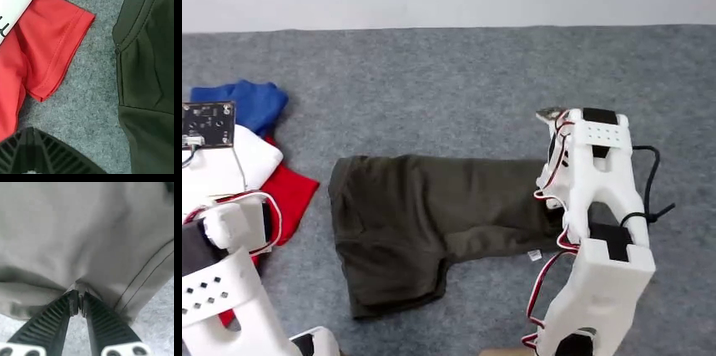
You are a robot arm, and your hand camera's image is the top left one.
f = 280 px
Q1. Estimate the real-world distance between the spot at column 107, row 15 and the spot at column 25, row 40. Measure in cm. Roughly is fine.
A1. 9

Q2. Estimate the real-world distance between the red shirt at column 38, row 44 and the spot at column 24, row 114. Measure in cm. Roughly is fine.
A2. 7

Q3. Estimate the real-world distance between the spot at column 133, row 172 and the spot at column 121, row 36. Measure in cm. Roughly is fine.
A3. 13

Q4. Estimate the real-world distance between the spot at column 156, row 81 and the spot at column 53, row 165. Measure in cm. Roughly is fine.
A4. 18

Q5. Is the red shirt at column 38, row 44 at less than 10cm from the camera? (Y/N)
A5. N

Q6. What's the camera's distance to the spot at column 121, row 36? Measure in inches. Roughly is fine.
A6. 10

